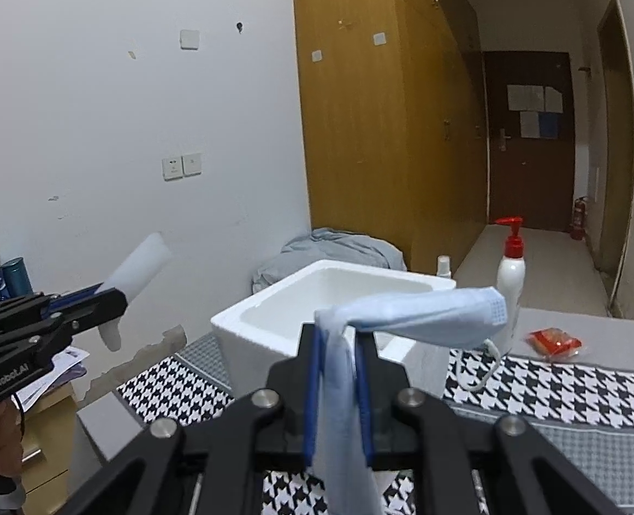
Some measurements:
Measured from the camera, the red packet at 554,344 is 38.3 centimeters away.
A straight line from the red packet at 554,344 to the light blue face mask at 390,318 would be 43.1 centimeters long.
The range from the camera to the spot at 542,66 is 257.8 centimeters.
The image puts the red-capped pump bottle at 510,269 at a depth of 38.5 centimeters.
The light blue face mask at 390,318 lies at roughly 11.0 centimeters from the camera.
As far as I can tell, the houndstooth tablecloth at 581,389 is 31.1 centimeters from the camera.
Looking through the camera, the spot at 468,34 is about 242.0 centimeters away.
